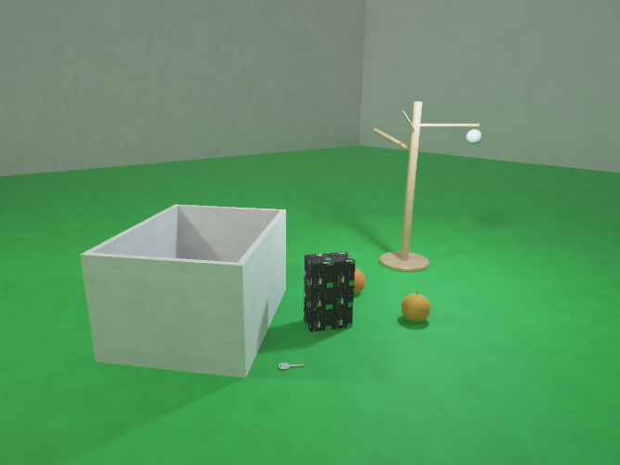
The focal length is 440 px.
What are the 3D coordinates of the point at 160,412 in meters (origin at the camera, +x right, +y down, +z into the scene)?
(-0.243, 0.293, 0.699)

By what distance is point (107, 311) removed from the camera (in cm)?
79.3

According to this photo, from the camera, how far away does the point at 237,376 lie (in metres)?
0.796

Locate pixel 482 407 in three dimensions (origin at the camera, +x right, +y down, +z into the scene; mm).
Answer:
(286, 292, 735)

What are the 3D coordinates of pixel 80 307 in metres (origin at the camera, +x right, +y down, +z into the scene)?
(-0.558, 0.183, 1.043)

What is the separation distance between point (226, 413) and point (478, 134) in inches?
39.87

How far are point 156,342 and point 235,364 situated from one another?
0.154m

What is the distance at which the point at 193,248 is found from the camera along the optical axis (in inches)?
45.75

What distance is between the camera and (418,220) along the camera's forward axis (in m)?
1.887

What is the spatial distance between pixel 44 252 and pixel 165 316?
887mm

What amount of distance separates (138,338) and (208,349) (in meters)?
0.134

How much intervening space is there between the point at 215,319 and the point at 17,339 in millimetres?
470

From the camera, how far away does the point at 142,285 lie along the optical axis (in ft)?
2.518

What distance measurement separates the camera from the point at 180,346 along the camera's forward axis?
0.793m

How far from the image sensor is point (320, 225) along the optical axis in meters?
1.778

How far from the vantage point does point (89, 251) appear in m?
0.783

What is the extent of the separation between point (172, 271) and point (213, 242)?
0.400 meters

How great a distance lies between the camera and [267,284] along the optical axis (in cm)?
93.1
